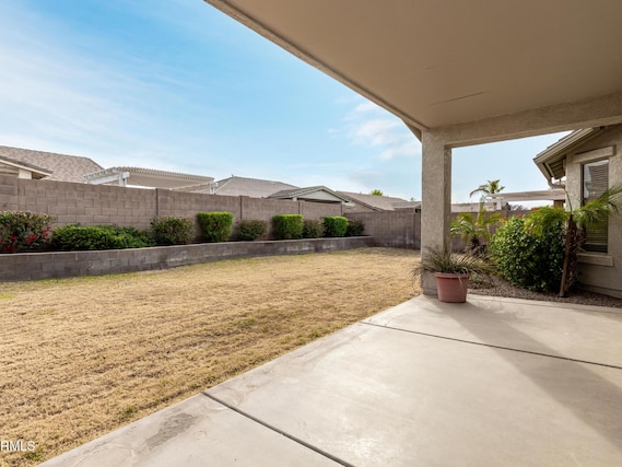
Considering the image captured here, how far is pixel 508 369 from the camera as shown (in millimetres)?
2709

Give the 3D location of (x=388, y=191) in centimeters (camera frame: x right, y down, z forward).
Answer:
(1224, -654, 4882)

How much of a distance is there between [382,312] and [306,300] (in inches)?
54.1

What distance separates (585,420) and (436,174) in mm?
4280

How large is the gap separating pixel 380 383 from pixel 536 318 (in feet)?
9.85

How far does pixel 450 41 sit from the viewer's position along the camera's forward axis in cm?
297

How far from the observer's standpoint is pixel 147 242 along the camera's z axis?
9.52 meters

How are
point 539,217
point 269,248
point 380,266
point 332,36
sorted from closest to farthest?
1. point 332,36
2. point 539,217
3. point 380,266
4. point 269,248

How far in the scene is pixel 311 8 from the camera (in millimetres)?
2482

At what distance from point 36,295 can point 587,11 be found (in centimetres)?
831

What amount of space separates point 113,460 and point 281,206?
1298 cm

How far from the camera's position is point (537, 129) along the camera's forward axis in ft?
15.3

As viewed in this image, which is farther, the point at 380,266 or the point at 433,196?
the point at 380,266

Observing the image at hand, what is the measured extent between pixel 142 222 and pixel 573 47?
10.7m

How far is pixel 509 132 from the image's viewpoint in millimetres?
4897

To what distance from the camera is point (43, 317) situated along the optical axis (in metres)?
4.23

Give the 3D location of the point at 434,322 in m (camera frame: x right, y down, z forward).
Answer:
(1.62, 1.16, 4.06)

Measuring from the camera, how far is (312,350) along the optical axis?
3.12 meters

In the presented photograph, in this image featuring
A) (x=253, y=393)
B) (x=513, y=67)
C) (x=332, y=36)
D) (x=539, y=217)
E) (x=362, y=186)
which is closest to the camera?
(x=253, y=393)

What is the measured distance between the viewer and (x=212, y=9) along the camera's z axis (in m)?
2.55

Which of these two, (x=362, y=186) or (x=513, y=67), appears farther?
(x=362, y=186)

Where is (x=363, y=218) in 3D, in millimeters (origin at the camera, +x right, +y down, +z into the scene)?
(2985, -864, 17602)
